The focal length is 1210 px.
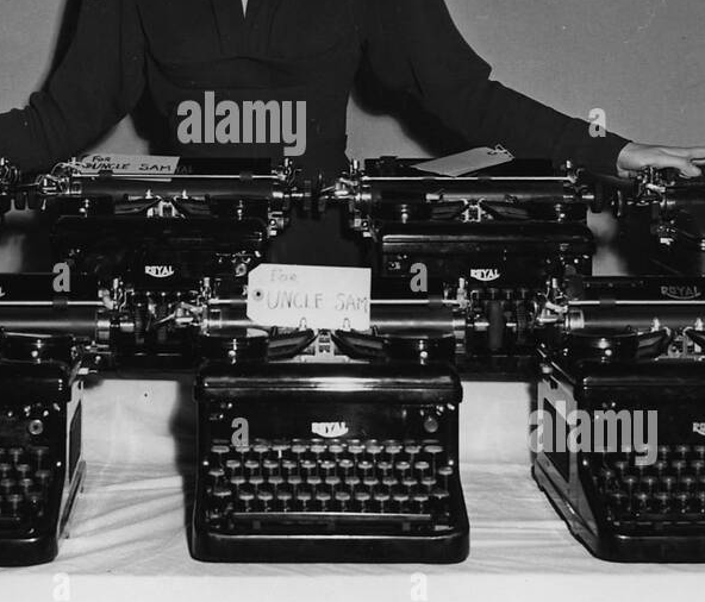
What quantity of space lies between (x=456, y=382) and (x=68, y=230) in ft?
3.12

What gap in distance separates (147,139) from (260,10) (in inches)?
33.4

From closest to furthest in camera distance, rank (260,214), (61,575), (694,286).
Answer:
(61,575), (694,286), (260,214)

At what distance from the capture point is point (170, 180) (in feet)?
8.19

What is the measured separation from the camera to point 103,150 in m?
4.31

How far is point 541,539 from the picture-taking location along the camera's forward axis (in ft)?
6.40

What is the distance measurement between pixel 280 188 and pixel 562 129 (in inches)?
42.7

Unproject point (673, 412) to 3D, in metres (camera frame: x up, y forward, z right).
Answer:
(-0.17, 1.96, 0.49)

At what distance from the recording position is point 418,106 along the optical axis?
173 inches

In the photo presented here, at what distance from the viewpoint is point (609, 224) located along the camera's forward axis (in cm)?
456

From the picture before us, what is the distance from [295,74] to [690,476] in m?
1.99

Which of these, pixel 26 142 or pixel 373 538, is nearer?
pixel 373 538

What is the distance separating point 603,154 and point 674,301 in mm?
1161

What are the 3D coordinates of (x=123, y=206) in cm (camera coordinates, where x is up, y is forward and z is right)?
(19, 246, -47)

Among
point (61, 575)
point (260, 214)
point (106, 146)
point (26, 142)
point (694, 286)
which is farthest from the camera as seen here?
point (106, 146)

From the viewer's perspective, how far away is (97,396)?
2214 mm

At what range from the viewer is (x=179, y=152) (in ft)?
12.0

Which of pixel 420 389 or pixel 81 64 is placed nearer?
pixel 420 389

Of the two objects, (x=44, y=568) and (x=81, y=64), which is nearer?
(x=44, y=568)

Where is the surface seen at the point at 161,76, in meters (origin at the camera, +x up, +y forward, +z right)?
(0.67, 3.57, -0.57)

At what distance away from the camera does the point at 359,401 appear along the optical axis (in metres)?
1.89

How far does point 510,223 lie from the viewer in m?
2.52

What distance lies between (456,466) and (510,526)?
17 centimetres
